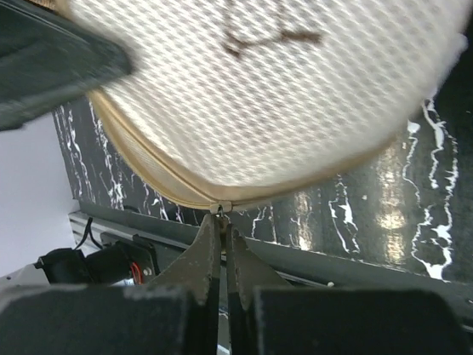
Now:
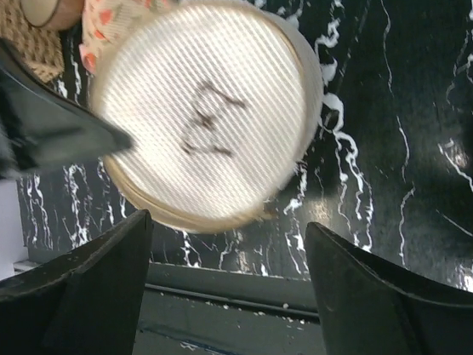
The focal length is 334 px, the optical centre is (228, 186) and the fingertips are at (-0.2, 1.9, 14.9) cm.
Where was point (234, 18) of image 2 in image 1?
out of view
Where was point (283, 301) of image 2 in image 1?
[329, 279]
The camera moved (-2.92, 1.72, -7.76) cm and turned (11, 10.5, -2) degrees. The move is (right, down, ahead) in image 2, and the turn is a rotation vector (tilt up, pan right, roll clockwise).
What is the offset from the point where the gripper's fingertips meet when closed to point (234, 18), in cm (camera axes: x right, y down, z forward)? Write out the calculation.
Match in image 1: out of view, so can't triangulate
Depth by eye ≈ 23.0 cm
Right of the camera = (x - centre x) · depth / focal length = (234 - 228) · 23.0 / 334 = 0.4 cm
Down from the camera = (y - centre y) · depth / focal length = (18 - 186) · 23.0 / 334 = -11.6 cm
From the fingertips = (right, down, depth) - fingertips = (0.4, -11.6, 23.0) - (-0.2, 1.9, 14.9) = (0.6, -13.5, 8.1) cm
Between the fingers? no
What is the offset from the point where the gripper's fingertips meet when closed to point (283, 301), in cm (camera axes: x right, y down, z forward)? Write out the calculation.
Match in image 1: (329, 279)
Lens distortion: small
Corrected for the turn = (329, 279) rotated by (-11, -10.5, 2) degrees = (265, 351)
Parallax in y = 351 - 301 = 50 px
Pixels from centre = 351 - 186 = 165 px
Depth = (focal length · move down - pixels from centre · move ahead) / parallax = (334 · 1.72 - 165 · (-7.76)) / 50 = (574.48 - (-1280.4)) / 50 = 1854.88 / 50 = 37.1 cm
Right of the camera = (x - centre x) · depth / focal length = (283 - 228) · 37.1 / 334 = 6.1 cm
Down from the camera = (y - centre y) · depth / focal length = (301 - 186) · 37.1 / 334 = 12.8 cm
From the fingertips = (right, down, depth) - fingertips = (6.1, 12.8, 37.1) - (-0.2, 1.9, 14.9) = (6.3, 10.9, 22.2) cm
Between the fingers? no
